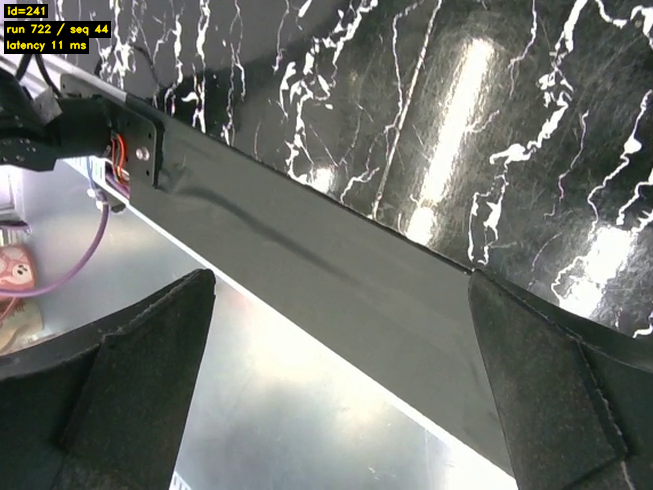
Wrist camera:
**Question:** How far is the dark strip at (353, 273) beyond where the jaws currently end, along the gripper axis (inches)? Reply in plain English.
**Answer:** Moving straight along its axis, the tool tip reaches the level of the dark strip at (353, 273) after 4.2 in.

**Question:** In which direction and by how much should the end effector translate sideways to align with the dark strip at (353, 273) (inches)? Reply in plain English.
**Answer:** The lateral shift required before the jaws line up with the dark strip at (353, 273) is 0.3 in to the right.

